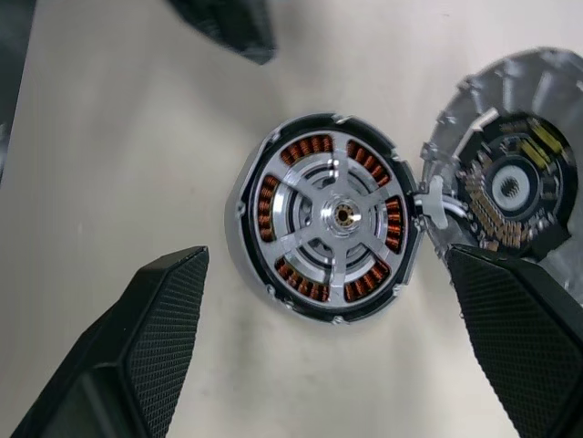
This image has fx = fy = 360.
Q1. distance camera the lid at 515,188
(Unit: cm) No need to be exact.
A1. 14

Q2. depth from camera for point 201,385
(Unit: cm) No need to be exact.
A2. 16

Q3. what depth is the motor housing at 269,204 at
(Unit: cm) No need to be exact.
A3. 15

